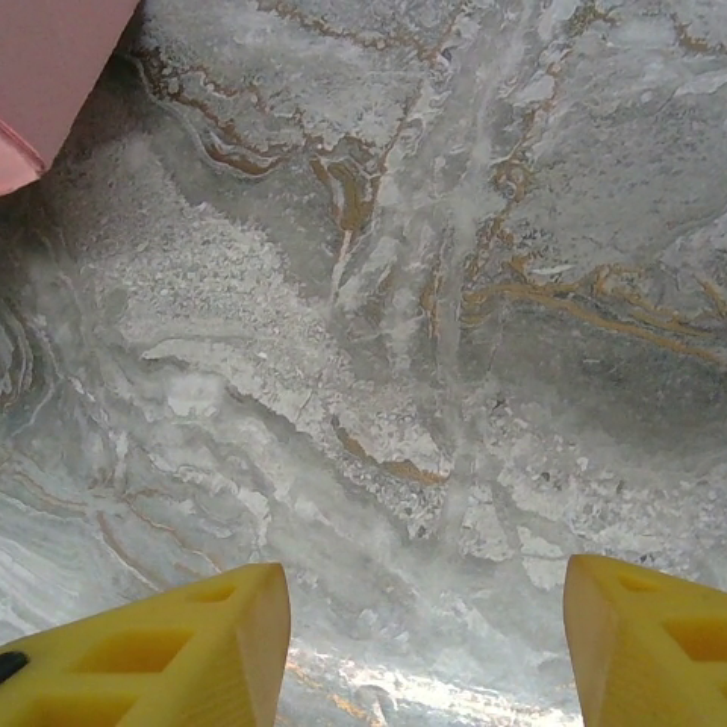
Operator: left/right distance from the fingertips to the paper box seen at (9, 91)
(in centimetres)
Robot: left 11.0 centimetres
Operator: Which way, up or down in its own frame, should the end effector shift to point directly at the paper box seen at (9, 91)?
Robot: up
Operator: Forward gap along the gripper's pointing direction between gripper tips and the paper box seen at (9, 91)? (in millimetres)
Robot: ~104 millimetres
